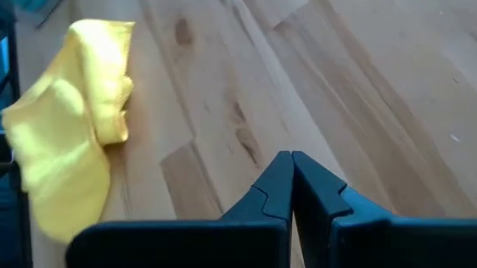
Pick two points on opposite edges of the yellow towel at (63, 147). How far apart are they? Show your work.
Actual span ≈ 20.3 cm
Edges: (55, 240), (74, 22)
Span in the image = √((74 − 55)² + (240 − 22)²) = 219 px
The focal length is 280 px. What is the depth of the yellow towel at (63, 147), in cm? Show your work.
Distance = focal length × actual span / span in the image = 280 × 20.3 / 219 = 26.0 cm
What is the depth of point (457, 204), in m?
0.145
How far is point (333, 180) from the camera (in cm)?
7.8
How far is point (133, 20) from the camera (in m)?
0.295
